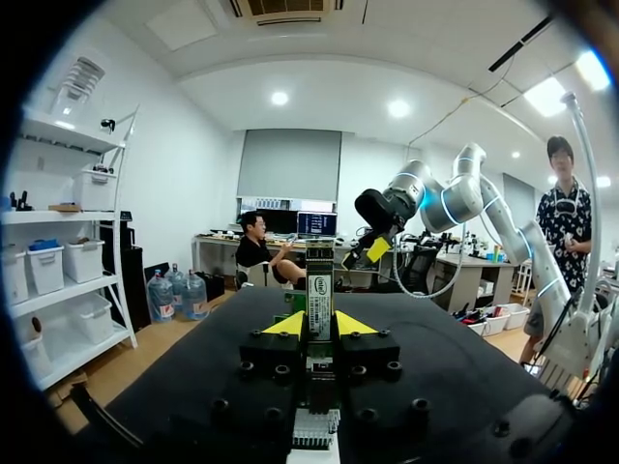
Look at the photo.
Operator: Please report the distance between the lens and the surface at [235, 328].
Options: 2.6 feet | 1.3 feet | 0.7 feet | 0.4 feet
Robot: 1.3 feet
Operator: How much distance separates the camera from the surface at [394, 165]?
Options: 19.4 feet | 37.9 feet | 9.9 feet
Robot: 9.9 feet
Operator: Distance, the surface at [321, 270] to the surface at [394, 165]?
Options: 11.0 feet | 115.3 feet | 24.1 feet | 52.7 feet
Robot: 11.0 feet
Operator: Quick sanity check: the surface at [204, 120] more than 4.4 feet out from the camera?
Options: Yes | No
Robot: Yes
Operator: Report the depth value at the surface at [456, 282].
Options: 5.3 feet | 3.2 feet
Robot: 5.3 feet
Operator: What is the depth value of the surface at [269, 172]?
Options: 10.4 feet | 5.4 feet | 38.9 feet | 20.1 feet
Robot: 10.4 feet
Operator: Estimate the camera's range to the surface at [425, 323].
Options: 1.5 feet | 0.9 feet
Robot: 1.5 feet
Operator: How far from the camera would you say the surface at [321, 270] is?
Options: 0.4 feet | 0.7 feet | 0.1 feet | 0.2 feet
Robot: 0.4 feet
